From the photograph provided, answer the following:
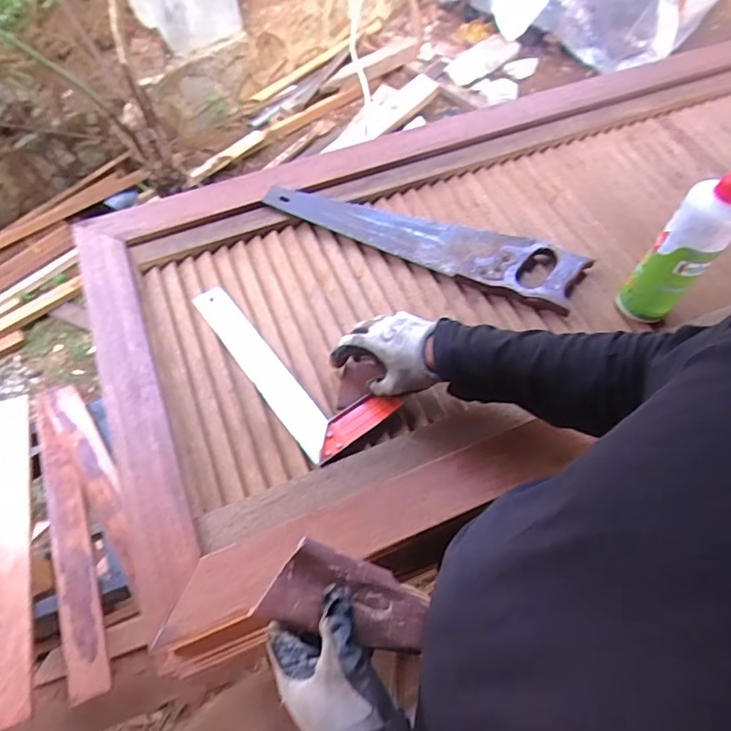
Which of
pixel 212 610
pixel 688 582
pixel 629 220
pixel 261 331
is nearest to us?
pixel 688 582

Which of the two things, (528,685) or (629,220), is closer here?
(528,685)

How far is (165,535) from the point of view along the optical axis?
0.515 metres

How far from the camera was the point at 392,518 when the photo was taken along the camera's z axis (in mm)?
529

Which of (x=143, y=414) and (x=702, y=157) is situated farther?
(x=702, y=157)

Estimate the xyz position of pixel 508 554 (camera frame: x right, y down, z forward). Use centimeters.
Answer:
(9.2, 12.1, 32.5)

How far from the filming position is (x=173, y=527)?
20.48 inches

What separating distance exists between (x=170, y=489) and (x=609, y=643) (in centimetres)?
45.1

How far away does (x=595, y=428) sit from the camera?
0.508 meters

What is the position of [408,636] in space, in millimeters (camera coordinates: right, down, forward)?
(35, 223, 415)

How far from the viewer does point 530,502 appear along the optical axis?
0.353 metres

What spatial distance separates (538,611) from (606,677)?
0.134 ft

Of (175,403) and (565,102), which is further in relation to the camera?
(565,102)

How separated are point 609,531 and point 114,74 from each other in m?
2.569

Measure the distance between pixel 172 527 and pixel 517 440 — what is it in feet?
1.252

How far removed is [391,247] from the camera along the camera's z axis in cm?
71.5

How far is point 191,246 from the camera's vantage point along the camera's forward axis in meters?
0.729

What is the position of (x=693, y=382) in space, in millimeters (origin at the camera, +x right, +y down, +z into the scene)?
(170, 9, 262)

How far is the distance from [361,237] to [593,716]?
2.031 ft

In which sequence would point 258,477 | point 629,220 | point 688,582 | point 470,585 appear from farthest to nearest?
point 629,220, point 258,477, point 470,585, point 688,582

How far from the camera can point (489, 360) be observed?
1.622 feet

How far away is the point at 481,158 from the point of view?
80.1 centimetres

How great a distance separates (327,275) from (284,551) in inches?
14.58
